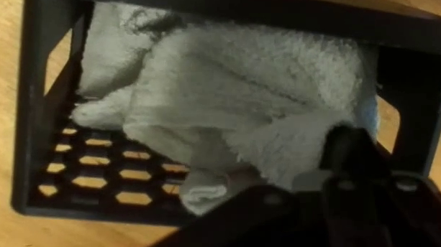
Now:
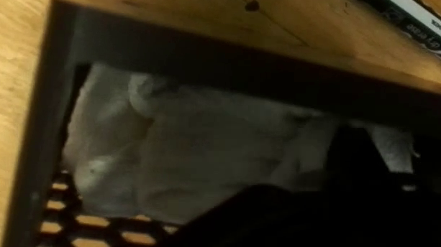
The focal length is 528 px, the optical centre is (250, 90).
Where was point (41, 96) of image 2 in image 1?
moved
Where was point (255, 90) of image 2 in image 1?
moved
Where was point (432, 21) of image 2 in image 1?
out of view
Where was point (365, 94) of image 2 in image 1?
moved
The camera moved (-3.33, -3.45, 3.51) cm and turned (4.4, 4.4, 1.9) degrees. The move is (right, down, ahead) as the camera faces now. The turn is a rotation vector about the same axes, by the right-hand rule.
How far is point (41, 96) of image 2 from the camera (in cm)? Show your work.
Same point in image 1: it moved, so can't triangulate
Estimated depth ≈ 9.8 cm
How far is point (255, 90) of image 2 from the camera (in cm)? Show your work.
Same point in image 1: it moved, so can't triangulate
Estimated depth ≈ 10.8 cm
